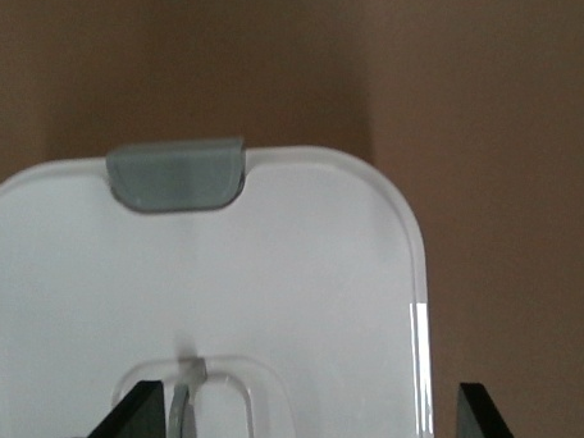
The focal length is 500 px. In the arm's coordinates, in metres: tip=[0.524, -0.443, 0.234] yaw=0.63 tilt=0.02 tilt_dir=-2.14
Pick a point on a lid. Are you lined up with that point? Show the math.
Lid: pixel (274, 306)
Where the gripper would land: (324, 332)
Offset right in the image: about -0.024 m
Offset up in the image: about 0.013 m
Image right, in the arm's axes = (cos(yaw), sin(yaw)) = (cos(0.63), sin(0.63)) = (0.808, 0.589)
Image up, in the arm's axes = (-sin(yaw), cos(yaw)) = (-0.589, 0.808)
Move = offset right * image right + offset up * image up = -0.024 * (0.808, 0.589) + 0.013 * (-0.589, 0.808) = (-0.027, -0.004) m
Target = tip + move = (0.524, -0.443) + (-0.027, -0.004) = (0.497, -0.447) m
Length of the move = sqrt((-0.027)^2 + (-0.004)^2) = 0.027 m
Lined up (within 0.02 m)? 0.027 >= 0.02, so no
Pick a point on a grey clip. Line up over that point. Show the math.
Grey clip: pixel (174, 177)
Where the gripper would land: (324, 332)
Offset right in the image: about -0.067 m
Offset up in the image: about 0.077 m
Image right, in the arm's axes = (cos(yaw), sin(yaw)) = (cos(0.63), sin(0.63)) = (0.808, 0.589)
Image up, in the arm's axes = (-sin(yaw), cos(yaw)) = (-0.589, 0.808)
Move = offset right * image right + offset up * image up = -0.067 * (0.808, 0.589) + 0.077 * (-0.589, 0.808) = (-0.099, 0.023) m
Target = tip + move = (0.524, -0.443) + (-0.099, 0.023) = (0.425, -0.420) m
Length of the move = sqrt((-0.099)^2 + 0.023^2) = 0.102 m
Lined up before moving (within 0.02 m)? 0.102 >= 0.02, so no
